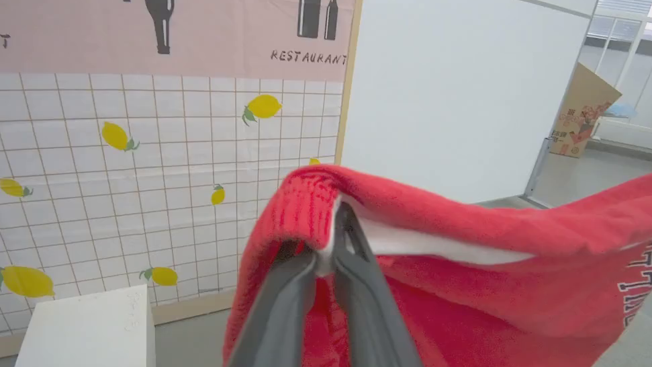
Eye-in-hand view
What is the distance between the camera and the spot at <479, 145> in inches? Tell me briefly. Answer: About 49.0 in.
Distance, the spot at <36, 13> to the spot at <86, 315> in inches? Tell me briefly. Answer: 21.9 in
If you measured from the camera, would the spot at <86, 315> or the spot at <574, 101> be closer? Tell me briefly. Answer: The spot at <86, 315>.
how far away is the spot at <36, 13> from the camera in this shot
(Unit: inches) Tell me briefly. Answer: 17.9 in from the camera.
I'm trying to figure out how much farther back the spot at <158, 290> is than the spot at <123, 185>. Any idea in inches? Tell me briefly. Answer: Around 5.3 in, I think.
I'd like the distance from the camera to the spot at <57, 181>. (Unit: inches) Tell me briefly. Answer: Roughly 21.9 in from the viewpoint.
